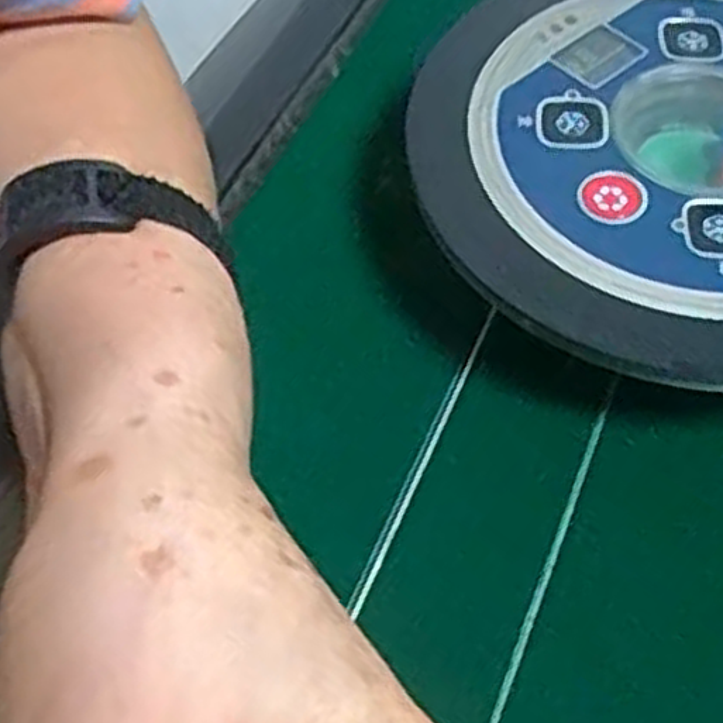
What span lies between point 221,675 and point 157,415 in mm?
55

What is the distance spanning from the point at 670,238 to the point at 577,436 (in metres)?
0.067

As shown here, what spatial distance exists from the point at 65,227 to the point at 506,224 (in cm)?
12.1

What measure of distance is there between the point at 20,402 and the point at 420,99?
0.158m

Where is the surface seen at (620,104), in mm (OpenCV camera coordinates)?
(86, -85, 317)

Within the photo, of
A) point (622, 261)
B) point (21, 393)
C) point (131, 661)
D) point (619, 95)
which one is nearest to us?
point (131, 661)

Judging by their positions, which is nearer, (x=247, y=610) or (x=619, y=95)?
(x=247, y=610)

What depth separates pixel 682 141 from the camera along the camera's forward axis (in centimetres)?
32.3

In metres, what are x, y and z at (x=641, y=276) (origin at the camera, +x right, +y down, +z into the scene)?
(0.081, -0.025, 0.277)

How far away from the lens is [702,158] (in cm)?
31.8

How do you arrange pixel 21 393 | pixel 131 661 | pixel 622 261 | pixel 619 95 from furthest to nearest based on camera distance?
pixel 619 95 > pixel 622 261 > pixel 21 393 > pixel 131 661

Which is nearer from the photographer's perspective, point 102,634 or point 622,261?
point 102,634

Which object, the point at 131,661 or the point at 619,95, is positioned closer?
the point at 131,661

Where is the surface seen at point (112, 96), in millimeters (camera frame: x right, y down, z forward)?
(-75, -82, 322)

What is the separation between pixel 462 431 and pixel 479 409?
0.010m

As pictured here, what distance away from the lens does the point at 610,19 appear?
335 mm

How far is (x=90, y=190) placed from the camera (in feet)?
0.851

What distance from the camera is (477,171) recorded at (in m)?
0.306

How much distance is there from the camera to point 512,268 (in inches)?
11.26

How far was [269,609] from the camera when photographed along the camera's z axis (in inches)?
6.69

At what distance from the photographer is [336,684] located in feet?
0.544

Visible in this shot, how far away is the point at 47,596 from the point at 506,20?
0.832 feet

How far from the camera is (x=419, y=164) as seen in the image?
0.312 meters
